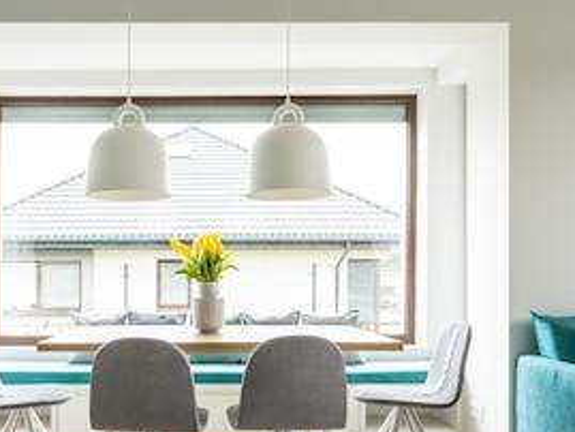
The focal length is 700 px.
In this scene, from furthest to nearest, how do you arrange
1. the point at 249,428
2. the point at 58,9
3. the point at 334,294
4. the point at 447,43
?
the point at 334,294 → the point at 447,43 → the point at 58,9 → the point at 249,428

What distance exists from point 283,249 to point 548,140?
187 cm

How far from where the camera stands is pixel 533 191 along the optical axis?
3.83 meters

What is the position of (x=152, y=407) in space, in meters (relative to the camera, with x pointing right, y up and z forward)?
(-0.50, -0.72, 2.54)

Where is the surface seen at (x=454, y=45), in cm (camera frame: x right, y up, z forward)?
(92, 95, 437)

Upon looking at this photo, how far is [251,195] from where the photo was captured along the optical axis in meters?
3.28

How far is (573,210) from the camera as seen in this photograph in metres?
3.84

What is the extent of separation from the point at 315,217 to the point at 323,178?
71.9 inches

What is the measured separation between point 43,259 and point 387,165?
2.48m

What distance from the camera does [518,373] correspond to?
3663mm

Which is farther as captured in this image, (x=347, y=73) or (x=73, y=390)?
(x=347, y=73)

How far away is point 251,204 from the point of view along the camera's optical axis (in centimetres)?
503

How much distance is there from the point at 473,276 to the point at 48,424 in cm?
263

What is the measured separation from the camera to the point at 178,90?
185 inches

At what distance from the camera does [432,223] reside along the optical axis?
4650 millimetres

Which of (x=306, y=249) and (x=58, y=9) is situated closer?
(x=58, y=9)

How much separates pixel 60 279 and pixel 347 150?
7.18 ft

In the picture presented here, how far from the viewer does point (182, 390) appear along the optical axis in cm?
256

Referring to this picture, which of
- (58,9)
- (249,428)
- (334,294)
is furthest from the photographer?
(334,294)

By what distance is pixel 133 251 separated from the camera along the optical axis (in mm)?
4883

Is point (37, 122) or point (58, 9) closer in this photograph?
point (58, 9)

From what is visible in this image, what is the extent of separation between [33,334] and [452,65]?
3199 millimetres

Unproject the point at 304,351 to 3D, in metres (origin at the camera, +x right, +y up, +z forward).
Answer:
(0.06, -0.51, 2.63)
